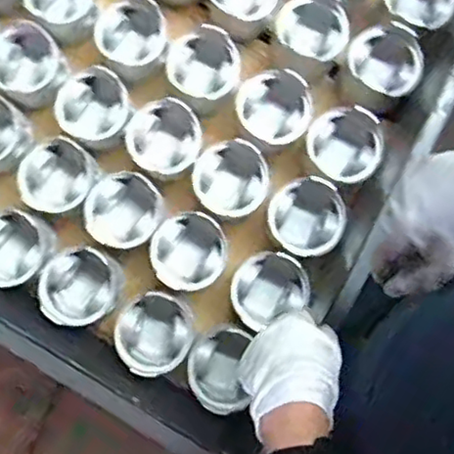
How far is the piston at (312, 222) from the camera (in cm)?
92.0
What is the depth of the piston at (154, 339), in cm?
88.3
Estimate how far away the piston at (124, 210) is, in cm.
92.3
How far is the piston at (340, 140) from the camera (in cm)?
94.2
